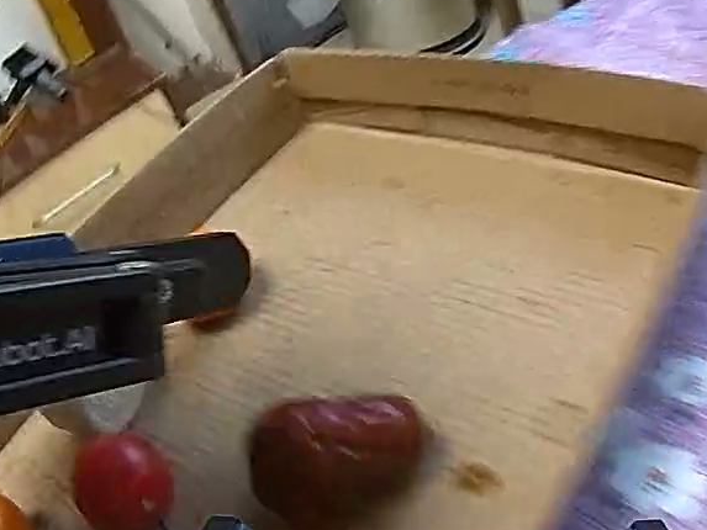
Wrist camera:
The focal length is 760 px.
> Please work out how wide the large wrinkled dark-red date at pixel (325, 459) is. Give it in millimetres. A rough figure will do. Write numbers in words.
forty-three millimetres
